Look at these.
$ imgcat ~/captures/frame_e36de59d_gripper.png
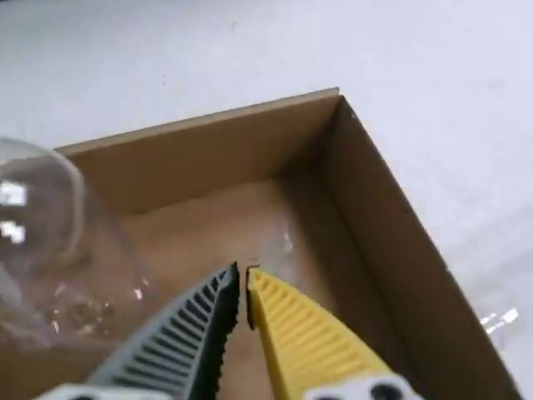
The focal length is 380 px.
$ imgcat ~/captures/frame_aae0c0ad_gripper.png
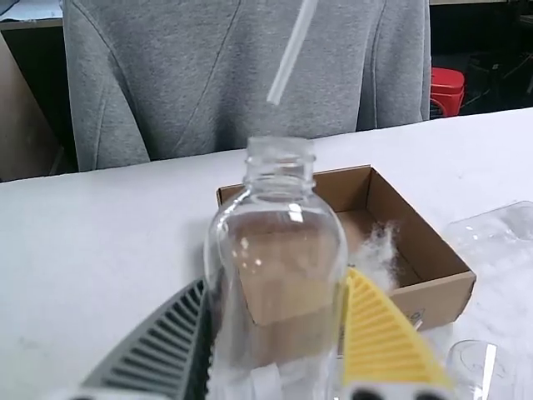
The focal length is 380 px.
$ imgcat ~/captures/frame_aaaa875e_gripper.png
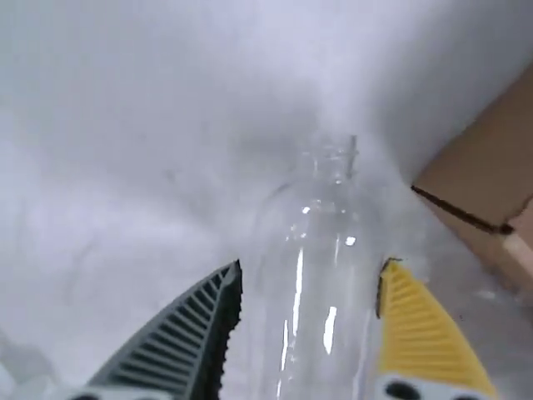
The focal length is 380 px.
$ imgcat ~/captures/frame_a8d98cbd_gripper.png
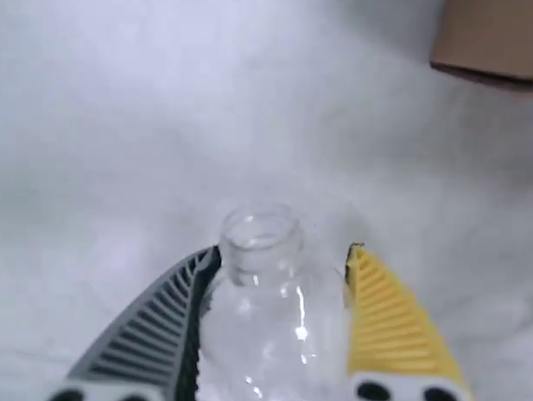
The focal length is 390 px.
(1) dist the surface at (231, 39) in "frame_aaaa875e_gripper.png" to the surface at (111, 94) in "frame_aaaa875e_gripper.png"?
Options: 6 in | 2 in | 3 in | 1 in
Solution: 2 in
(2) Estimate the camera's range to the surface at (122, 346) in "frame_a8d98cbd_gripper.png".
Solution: 3 in
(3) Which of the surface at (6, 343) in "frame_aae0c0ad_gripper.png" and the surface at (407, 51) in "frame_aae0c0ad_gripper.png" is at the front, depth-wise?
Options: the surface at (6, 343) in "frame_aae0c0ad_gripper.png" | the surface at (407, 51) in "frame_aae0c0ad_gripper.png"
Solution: the surface at (6, 343) in "frame_aae0c0ad_gripper.png"
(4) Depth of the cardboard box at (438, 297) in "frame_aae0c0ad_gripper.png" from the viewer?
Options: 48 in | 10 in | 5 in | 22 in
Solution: 10 in
